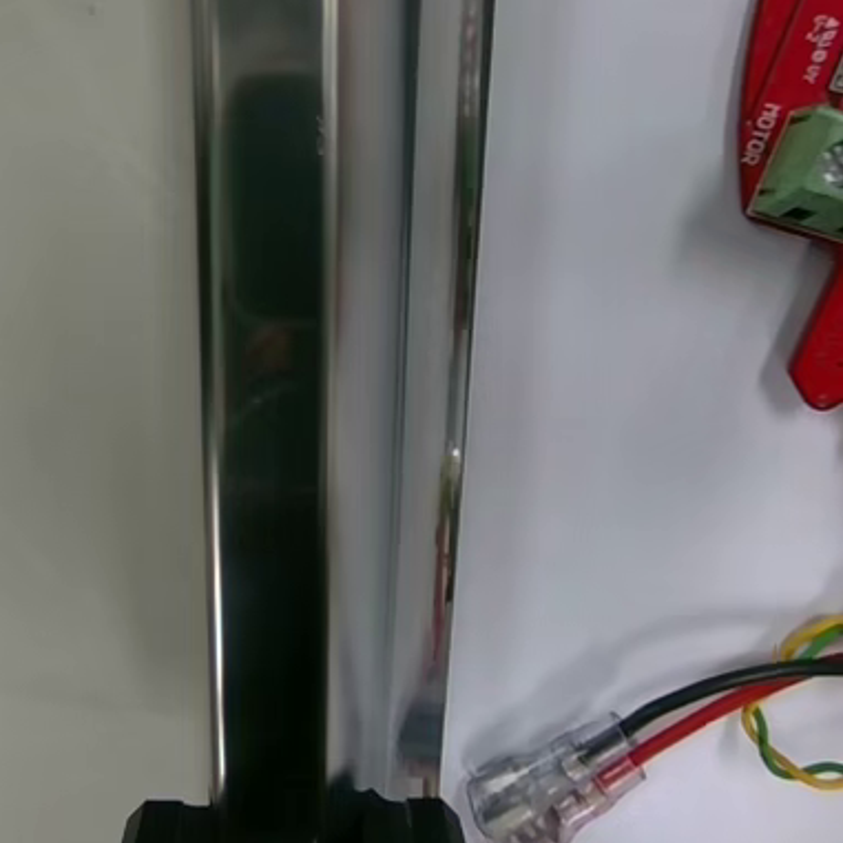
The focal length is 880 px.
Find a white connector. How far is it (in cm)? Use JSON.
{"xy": [525, 813], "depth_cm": 11.4}
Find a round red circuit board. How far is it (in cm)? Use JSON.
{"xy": [797, 45], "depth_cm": 8.2}
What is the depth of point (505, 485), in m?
0.10
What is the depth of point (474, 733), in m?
0.11
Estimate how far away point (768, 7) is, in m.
0.08
